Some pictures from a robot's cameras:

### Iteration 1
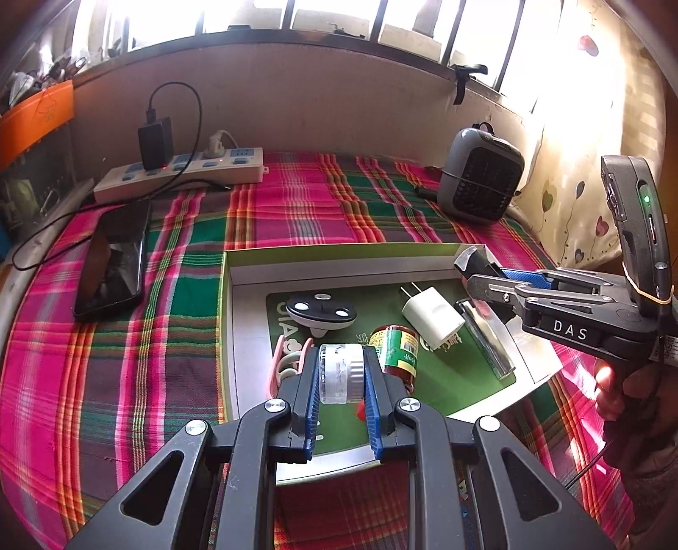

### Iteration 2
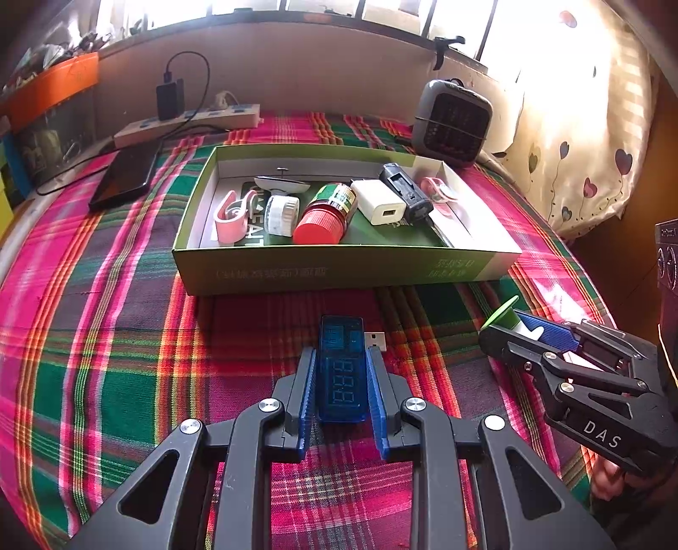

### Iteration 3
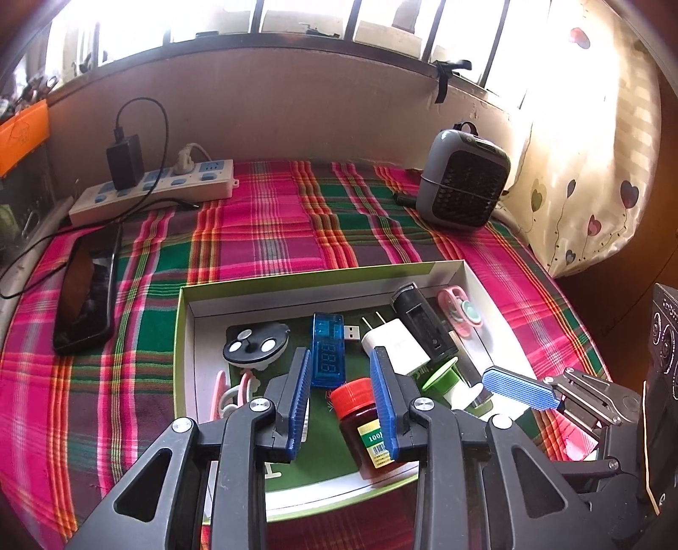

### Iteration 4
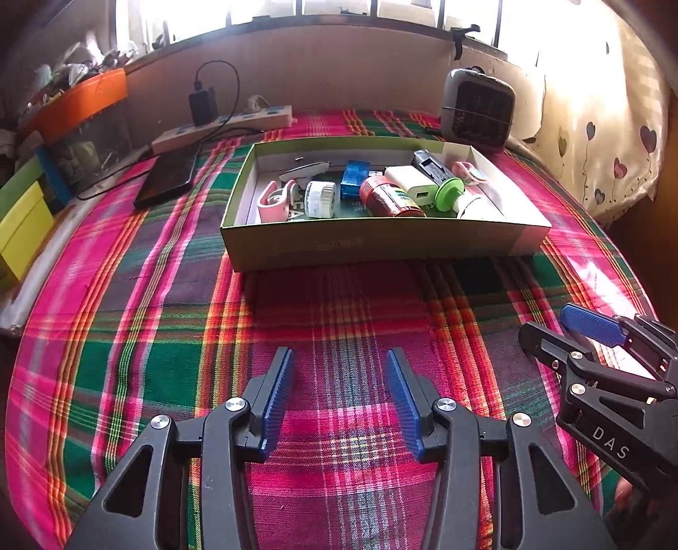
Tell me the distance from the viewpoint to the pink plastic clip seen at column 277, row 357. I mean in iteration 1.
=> approx. 5.7 inches
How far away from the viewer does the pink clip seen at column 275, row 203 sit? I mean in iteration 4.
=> approx. 7.4 inches
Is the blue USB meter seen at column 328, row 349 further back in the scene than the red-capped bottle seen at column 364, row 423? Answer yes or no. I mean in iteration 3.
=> yes
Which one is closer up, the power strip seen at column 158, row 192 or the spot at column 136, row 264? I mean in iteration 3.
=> the spot at column 136, row 264
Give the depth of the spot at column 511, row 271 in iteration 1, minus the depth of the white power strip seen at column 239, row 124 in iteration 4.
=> -6.2 inches
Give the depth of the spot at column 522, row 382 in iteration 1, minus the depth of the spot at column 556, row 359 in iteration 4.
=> 3.1 inches
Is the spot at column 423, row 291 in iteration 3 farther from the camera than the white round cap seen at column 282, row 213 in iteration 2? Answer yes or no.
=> yes
